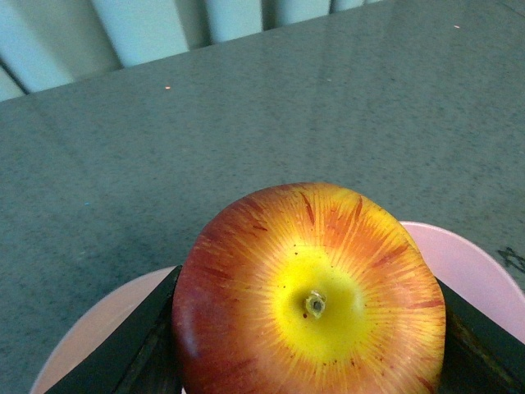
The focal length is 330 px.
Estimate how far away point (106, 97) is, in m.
0.39
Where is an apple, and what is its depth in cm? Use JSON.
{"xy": [307, 293], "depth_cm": 7.2}
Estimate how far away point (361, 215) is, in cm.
7.8
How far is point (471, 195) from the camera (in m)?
0.31
